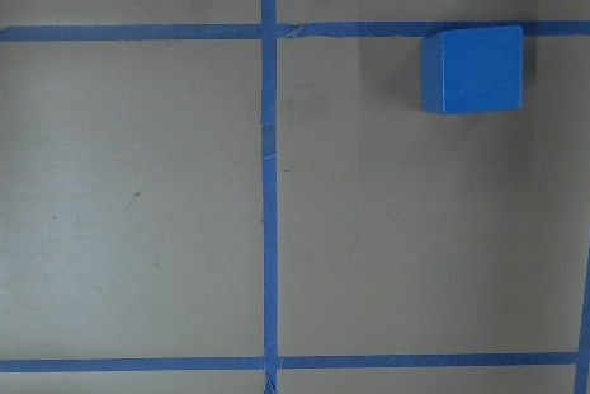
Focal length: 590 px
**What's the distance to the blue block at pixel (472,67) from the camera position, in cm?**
About 35.4 cm from the camera.

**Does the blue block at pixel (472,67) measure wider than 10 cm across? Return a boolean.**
False

